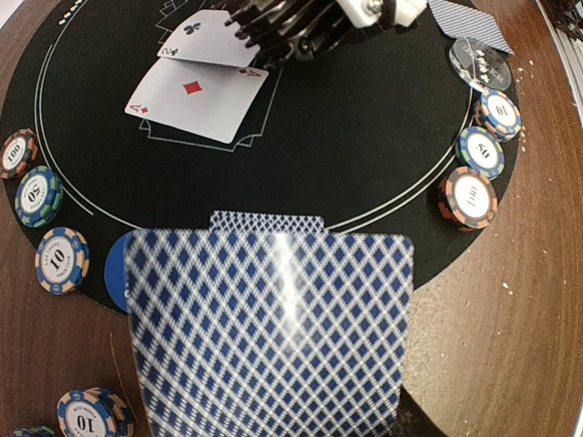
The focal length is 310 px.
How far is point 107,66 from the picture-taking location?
18.6cm

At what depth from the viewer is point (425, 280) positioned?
0.17 m

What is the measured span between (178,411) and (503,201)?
0.22 m

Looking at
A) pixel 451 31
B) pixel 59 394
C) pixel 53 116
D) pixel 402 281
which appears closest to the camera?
pixel 402 281

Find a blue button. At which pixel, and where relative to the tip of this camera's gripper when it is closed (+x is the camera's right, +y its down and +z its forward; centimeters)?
(114, 273), offset (-10.5, -2.7, 5.7)

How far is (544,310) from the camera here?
0.17 m

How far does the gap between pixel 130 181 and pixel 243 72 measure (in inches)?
4.07

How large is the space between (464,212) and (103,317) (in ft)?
0.72

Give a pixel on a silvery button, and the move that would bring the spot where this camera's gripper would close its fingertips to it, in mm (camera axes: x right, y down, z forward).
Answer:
(478, 62), offset (150, -193, 110)

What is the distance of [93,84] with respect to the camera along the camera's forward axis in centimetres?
18.1

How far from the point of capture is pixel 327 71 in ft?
0.64

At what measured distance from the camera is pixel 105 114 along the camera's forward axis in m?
0.18

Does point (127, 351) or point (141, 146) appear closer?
point (127, 351)

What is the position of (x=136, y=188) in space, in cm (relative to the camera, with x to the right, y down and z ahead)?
(-9.8, -2.4, 16.6)

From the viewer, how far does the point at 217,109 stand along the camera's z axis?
180 millimetres

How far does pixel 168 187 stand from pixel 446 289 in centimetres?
17.6

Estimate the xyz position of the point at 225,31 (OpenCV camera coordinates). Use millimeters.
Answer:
(-56, -147, 194)

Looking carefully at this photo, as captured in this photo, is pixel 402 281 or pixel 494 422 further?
pixel 494 422

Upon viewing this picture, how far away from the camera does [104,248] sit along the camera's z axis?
0.512 ft
